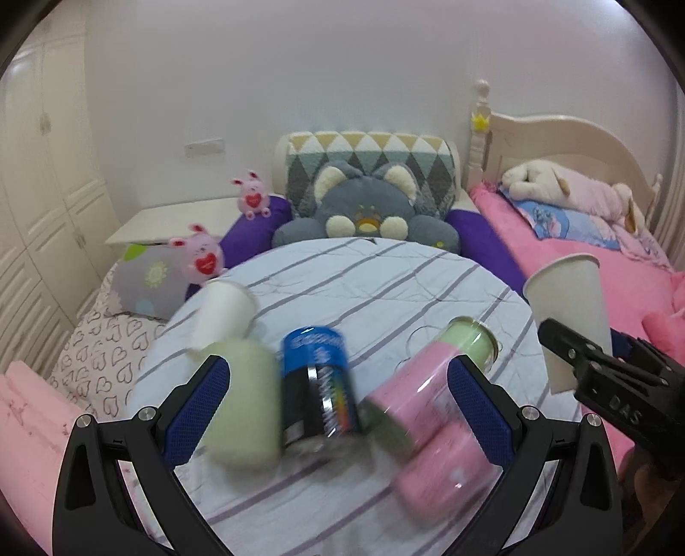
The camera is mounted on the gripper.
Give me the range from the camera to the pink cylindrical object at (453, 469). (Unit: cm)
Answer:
13.4
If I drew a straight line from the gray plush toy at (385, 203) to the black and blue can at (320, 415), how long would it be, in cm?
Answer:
76.0
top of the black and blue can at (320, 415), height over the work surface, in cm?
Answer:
5.7
